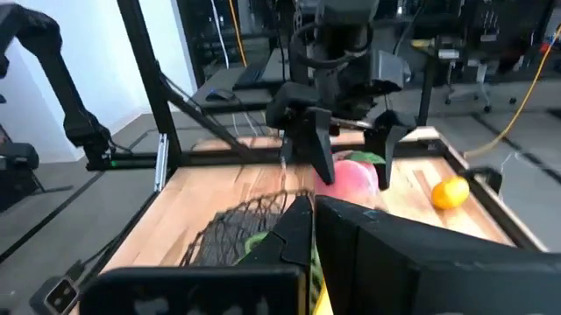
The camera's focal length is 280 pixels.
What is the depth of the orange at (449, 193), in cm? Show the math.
Real size: about 5.5 cm
Endpoints: (444, 180), (455, 207)
Size in pixels = sqrt((455 - 444)^2 + (207 - 180)^2) = 29 px
Distance from the camera = focal length * real size / size in pixels = 280 * 5.5 / 29 = 53.1 cm
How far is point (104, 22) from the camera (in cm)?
295.4
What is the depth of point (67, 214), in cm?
205.5
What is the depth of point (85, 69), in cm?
281.2
